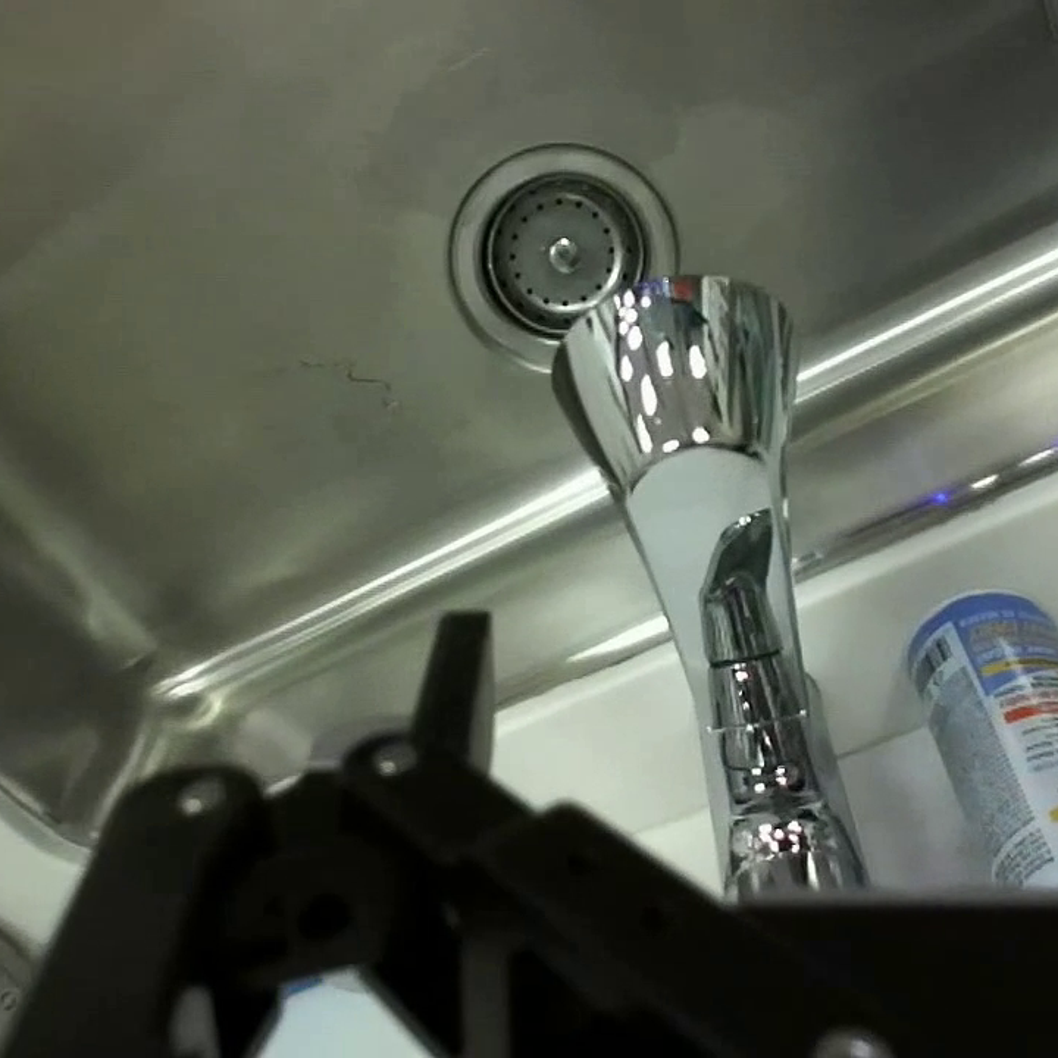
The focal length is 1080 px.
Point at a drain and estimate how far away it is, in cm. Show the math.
Position in the image: (565, 225)
Edge pixels: (464, 311), (638, 176)
Size in the image = √((638 − 464)² + (311 − 176)²) = 220 px
True size ≈ 11.1 cm
Distance = focal length × true size / size in the image = 1080 × 11.1 / 220 = 54.5 cm
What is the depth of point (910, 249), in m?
0.538
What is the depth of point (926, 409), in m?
0.509
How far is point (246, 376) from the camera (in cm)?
57.3
